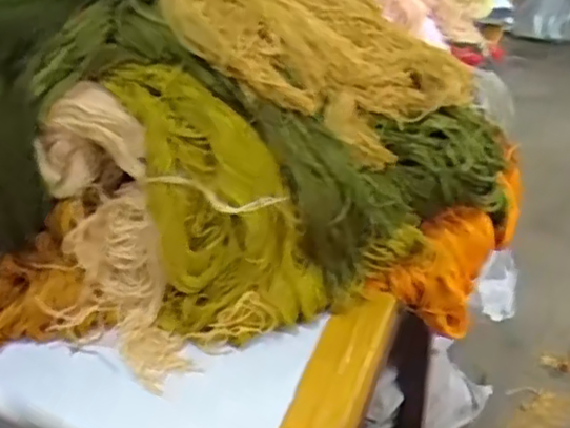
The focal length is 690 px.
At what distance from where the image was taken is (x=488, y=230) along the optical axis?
56.1 centimetres

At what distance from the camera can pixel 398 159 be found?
20.65 inches

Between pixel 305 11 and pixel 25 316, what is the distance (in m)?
0.327

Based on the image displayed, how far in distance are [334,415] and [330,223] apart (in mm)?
137

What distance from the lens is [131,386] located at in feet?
1.634

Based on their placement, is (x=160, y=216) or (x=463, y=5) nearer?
(x=160, y=216)

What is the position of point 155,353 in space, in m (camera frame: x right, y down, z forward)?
(-0.099, 0.107, 0.526)

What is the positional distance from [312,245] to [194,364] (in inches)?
4.88

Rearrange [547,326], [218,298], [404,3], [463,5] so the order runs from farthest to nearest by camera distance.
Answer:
1. [547,326]
2. [463,5]
3. [404,3]
4. [218,298]

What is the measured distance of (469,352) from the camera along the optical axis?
1280 mm

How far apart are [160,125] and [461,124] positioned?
242mm

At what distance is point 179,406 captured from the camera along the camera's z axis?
480 millimetres

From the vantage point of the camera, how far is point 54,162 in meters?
0.534

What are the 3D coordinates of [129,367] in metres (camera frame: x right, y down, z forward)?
(-0.116, 0.115, 0.513)

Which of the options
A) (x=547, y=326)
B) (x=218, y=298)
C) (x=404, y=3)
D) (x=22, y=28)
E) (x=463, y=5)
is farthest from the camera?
(x=547, y=326)

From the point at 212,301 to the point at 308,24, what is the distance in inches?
8.95

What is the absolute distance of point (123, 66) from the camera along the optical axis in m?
0.517

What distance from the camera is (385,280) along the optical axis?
1.783 ft

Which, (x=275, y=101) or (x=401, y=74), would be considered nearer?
(x=275, y=101)

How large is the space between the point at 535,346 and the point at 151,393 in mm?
1145

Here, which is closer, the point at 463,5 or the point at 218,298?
the point at 218,298

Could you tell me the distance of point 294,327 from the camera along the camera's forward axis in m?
0.521

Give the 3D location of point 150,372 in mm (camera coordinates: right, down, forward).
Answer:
(-99, 118, 508)
